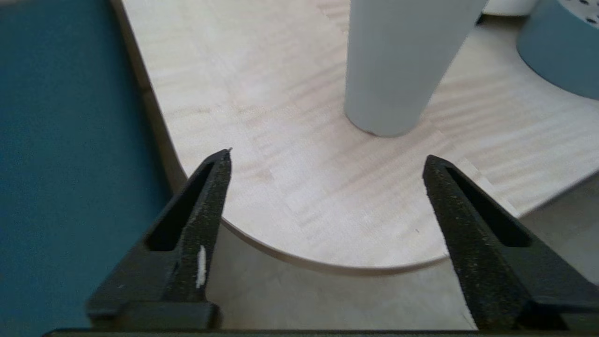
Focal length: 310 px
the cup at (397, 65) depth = 16.7 cm
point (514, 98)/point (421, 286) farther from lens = point (421, 286)
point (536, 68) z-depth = 26.4 cm
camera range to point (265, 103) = 24.4 cm
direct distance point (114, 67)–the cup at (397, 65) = 74.3 cm
